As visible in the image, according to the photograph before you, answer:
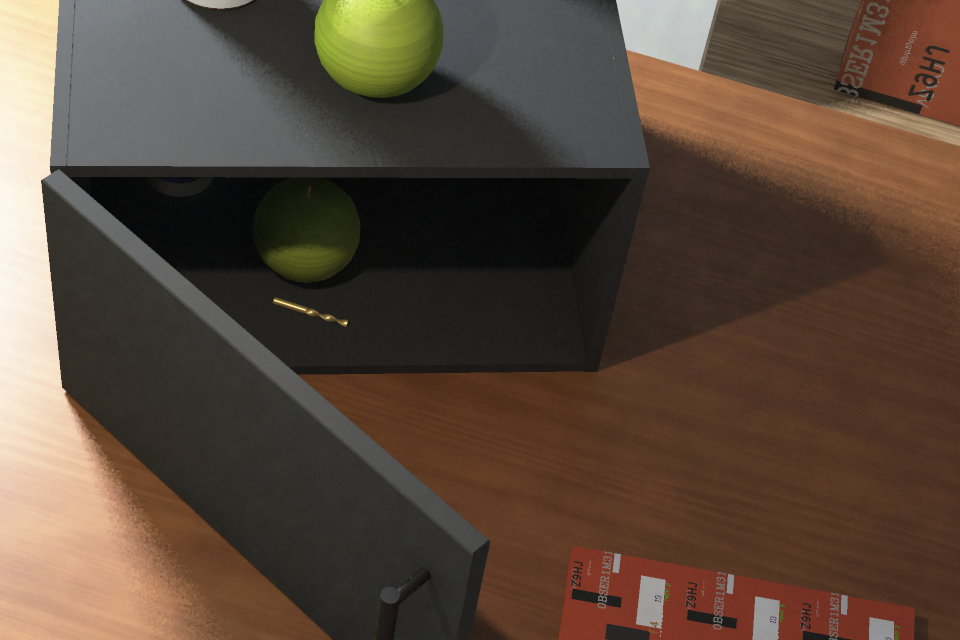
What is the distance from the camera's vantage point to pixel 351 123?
4.056 feet

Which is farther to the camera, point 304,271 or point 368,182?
point 368,182

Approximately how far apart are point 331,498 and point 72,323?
24.7 cm

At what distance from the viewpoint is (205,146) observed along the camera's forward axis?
3.971ft

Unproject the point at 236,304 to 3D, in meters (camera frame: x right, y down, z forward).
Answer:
(-0.176, -0.011, 1.399)

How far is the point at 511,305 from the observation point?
1.426 m

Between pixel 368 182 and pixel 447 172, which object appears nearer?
pixel 447 172

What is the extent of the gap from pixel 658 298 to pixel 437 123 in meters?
0.290

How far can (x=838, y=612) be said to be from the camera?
1.287 meters

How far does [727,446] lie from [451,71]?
0.337 metres

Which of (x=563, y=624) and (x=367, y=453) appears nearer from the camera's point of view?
(x=367, y=453)

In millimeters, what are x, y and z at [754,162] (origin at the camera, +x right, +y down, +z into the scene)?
(221, -127, 1559)

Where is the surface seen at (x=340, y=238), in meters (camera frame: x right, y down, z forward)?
(-0.099, -0.058, 1.376)

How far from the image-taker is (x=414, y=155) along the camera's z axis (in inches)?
48.22

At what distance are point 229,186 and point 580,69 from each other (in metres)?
0.320

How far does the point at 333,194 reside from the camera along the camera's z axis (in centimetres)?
138.3

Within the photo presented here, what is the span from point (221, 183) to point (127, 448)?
0.245 metres

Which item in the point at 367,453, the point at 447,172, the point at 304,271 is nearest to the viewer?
the point at 367,453

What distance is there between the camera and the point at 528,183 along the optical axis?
1504mm

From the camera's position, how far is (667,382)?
4.623 ft

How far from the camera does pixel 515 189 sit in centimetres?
149.9

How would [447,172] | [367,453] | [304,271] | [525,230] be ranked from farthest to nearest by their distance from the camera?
[525,230], [304,271], [447,172], [367,453]

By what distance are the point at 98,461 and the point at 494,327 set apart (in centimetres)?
30.1
